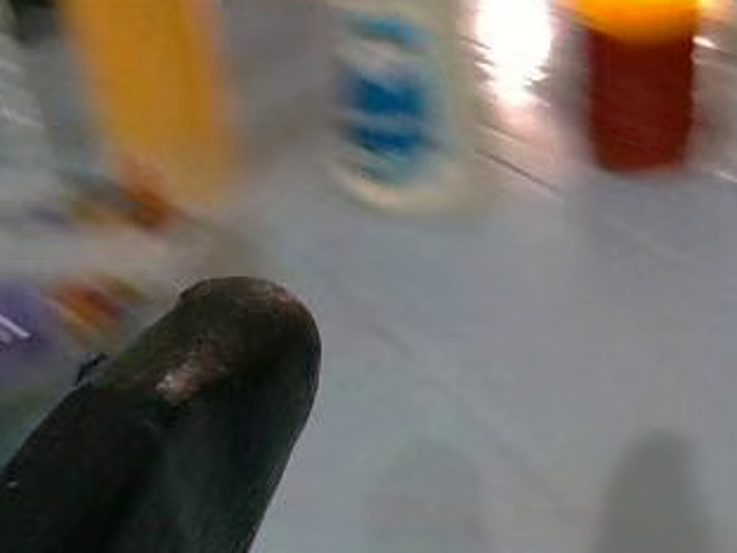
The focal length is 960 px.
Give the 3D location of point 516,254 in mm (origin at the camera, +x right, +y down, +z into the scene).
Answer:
(53, -8, 335)

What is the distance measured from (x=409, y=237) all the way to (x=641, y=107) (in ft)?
0.388

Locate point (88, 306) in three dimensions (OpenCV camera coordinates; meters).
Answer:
(-0.075, 0.008, 0.272)

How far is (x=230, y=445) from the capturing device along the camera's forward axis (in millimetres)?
82

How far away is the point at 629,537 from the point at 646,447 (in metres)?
0.031

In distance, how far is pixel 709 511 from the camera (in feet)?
0.672

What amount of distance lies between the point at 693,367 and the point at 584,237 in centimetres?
9.3

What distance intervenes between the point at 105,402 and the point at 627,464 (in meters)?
0.175

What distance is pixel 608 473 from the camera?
223 mm

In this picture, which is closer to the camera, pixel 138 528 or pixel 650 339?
pixel 138 528

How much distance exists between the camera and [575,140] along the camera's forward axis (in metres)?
0.426

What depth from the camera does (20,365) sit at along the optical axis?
0.261 m

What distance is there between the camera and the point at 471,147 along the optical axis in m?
0.383

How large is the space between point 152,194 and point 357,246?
0.073 meters

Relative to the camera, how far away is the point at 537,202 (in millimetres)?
370

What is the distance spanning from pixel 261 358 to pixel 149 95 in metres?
0.330

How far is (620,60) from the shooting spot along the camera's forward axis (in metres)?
0.383

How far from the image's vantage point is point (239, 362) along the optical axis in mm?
85

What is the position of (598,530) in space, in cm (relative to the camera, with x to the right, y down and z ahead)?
(5.1, 5.7, 20.7)
